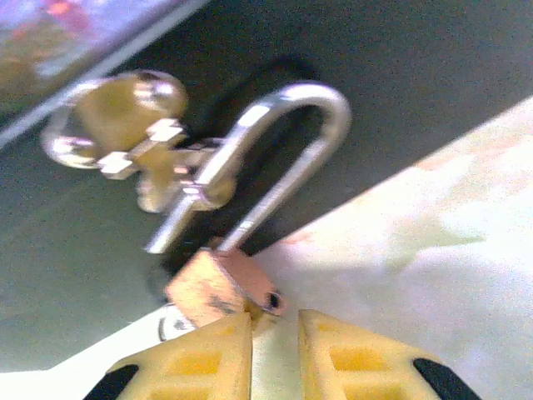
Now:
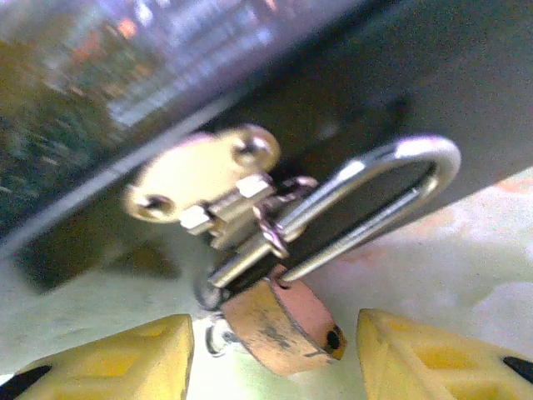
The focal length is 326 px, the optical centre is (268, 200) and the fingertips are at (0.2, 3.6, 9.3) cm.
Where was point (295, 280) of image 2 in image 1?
[233, 249]
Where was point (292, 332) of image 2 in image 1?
[236, 297]
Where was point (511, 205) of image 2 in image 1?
[428, 182]
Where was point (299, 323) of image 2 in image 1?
[241, 287]
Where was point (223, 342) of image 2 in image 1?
[175, 330]
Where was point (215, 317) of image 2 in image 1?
[167, 306]
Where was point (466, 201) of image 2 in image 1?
[391, 181]
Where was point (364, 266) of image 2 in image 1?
[304, 247]
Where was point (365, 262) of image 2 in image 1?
[305, 244]
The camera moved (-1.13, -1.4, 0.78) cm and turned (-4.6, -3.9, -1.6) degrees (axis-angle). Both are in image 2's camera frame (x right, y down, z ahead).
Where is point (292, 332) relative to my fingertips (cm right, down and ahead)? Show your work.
Match in image 1: (236, 297)
Lens distortion: small
With the camera's turn undone = (236, 297) rotated by (4.6, 3.9, 1.6) degrees = (256, 268)
Parallax in y = 268 − 332 = -64 px
Pixels from centre = 268 − 200 = 68 px
Depth = (focal length × move down − pixels from centre × move ahead) ÷ parallax = (326 × (-1.4) − 68 × 0.78) ÷ (-64) = (-456.4 − 53.04) ÷ (-64) = -509.44 ÷ (-64) = 8.0 cm
Right of the camera = (x − centre x) × depth ÷ focal length = (292 − 268) × 8.0 ÷ 326 = 0.6 cm
Down from the camera = (y − centre y) × depth ÷ focal length = (332 − 200) × 8.0 ÷ 326 = 3.2 cm
Offset = (right, down, depth) − fingertips = (0.6, 3.2, 8.0) − (0.2, 3.6, 9.3) = (0.4, -0.4, -1.3) cm
Would the fingertips close on that exact spot? yes
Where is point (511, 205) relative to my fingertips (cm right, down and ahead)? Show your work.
Match in image 1: (428, 182)
Lens distortion: small
With the camera's turn undone = (428, 182) rotated by (4.6, 3.9, 1.6) degrees = (459, 159)
Parallax in x = 459 − 511 = -52 px
Pixels from centre = 459 − 268 = 191 px
Depth = (focal length × move right − pixels from centre × move ahead) ÷ parallax = (326 × (-1.13) − 191 × 0.78) ÷ (-52) = (-368.38 − 148.98) ÷ (-52) = -517.36 ÷ (-52) = 9.9 cm
Right of the camera = (x − centre x) × depth ÷ focal length = (511 − 268) × 9.9 ÷ 326 = 7.4 cm
Down from the camera = (y − centre y) × depth ÷ focal length = (205 − 200) × 9.9 ÷ 326 = 0.2 cm
Offset = (right, down, depth) − fingertips = (7.4, 0.2, 9.9) − (0.2, 3.6, 9.3) = (7.2, -3.4, 0.6) cm
Would the fingertips close on that exact spot? no
